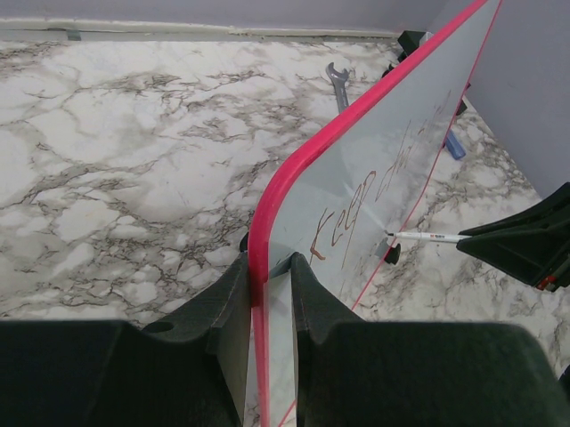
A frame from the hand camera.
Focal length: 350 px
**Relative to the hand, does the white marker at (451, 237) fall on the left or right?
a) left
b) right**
b

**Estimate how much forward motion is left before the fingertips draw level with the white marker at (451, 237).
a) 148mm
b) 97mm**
a

